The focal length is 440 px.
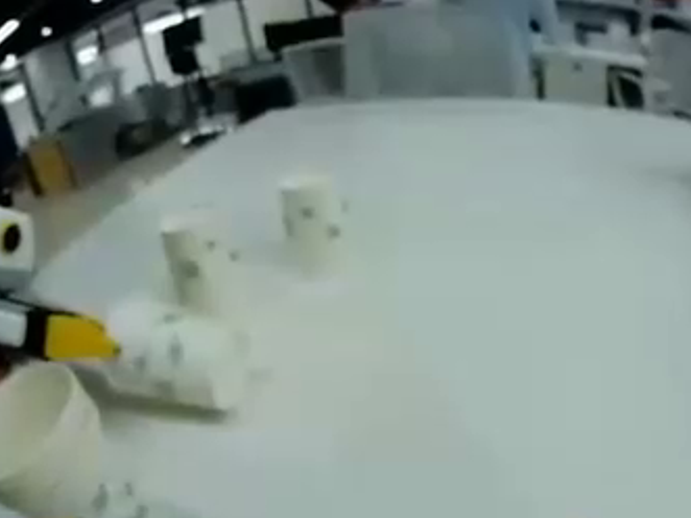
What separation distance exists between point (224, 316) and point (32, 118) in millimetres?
5825

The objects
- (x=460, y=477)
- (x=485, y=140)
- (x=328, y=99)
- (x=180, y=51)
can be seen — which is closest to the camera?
(x=460, y=477)

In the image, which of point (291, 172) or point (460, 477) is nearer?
point (460, 477)

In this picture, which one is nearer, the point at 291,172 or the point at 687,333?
the point at 687,333

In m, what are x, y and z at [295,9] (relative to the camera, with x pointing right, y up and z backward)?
(-0.540, 3.029, -4.707)

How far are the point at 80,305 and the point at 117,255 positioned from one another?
0.362 ft

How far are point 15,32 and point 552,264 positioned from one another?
631.1cm

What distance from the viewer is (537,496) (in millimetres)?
183

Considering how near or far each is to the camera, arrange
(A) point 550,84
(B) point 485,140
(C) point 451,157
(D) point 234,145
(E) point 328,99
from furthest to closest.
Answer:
(A) point 550,84 > (E) point 328,99 > (D) point 234,145 > (B) point 485,140 > (C) point 451,157

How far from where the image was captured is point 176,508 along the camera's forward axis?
0.20m

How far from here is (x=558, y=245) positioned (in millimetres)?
384

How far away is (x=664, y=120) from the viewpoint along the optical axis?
2.714ft

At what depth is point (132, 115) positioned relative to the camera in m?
4.77

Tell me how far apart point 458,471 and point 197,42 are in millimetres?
4891

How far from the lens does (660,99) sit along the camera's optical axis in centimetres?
189.0

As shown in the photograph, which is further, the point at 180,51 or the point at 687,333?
the point at 180,51

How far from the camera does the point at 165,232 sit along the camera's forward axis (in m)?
0.34

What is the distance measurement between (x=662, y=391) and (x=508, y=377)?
0.11 metres

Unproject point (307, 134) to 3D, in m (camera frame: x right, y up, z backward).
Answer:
(-0.074, 0.260, -0.897)

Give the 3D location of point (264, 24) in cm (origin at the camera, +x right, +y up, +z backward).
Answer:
(-88.4, 277.9, -460.6)

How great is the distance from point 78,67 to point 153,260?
5.63 m

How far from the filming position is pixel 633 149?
2.050 ft

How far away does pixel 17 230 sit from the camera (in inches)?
10.63
